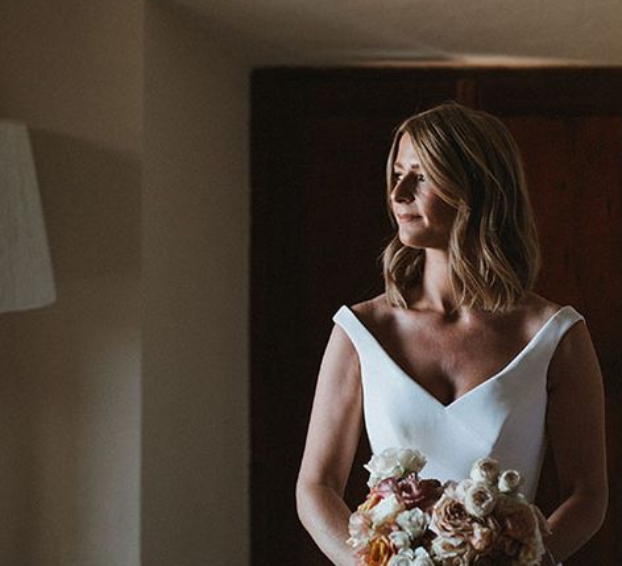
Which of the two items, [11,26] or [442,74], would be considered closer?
[11,26]

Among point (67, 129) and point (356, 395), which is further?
point (67, 129)

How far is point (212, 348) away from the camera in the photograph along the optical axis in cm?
324

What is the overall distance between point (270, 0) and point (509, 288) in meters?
1.06

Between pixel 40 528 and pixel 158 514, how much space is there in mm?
288

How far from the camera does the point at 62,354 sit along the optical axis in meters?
2.74

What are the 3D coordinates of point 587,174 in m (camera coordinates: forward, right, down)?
(3.48, 0.81, -0.32)

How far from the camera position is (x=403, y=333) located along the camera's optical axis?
2.11 meters

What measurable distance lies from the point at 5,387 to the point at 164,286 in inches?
17.5

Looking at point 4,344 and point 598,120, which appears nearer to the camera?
point 4,344

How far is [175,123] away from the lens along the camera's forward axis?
2.91 meters

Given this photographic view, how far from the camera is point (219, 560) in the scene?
3325 mm

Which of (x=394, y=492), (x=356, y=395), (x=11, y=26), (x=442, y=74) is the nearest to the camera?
(x=394, y=492)

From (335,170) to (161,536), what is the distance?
119 centimetres

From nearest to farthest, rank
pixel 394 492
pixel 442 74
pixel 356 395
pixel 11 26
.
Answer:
pixel 394 492 < pixel 356 395 < pixel 11 26 < pixel 442 74

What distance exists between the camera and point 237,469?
3.46 metres

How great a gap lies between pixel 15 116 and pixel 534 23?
1.30 meters

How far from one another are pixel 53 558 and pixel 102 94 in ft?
3.60

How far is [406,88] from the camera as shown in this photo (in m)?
3.46

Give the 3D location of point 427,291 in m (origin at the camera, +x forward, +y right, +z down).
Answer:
(2.14, 0.21, 0.01)

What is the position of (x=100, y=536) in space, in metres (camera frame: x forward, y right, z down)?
(2.77, -0.49, 0.59)

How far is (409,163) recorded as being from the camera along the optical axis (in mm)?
2029

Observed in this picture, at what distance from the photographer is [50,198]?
2.70m
